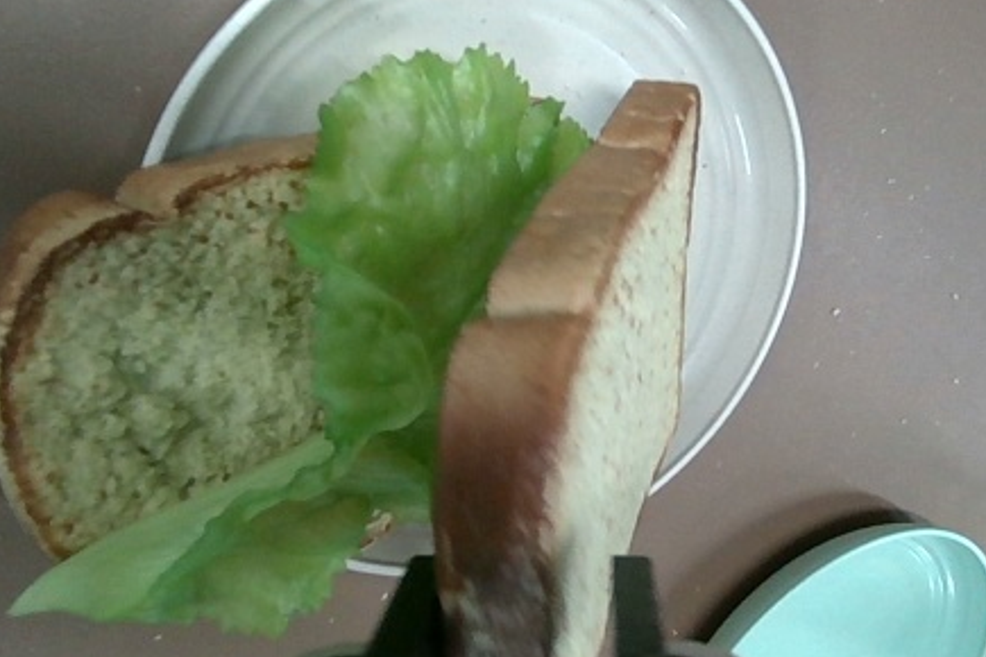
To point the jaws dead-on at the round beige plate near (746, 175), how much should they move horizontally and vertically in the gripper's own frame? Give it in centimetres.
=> Go 6.4 cm to the right and 8.4 cm up.
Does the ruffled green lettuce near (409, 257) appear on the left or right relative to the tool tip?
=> Left!
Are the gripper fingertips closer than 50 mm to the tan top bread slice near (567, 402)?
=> nope
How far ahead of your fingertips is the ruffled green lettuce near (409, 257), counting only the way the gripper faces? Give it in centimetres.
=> Estimated 2.3 cm.
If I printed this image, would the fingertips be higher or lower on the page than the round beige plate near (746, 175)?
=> The fingertips are lower in the image.
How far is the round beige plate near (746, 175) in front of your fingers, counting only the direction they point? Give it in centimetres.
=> 13.5 cm in the pointing direction.
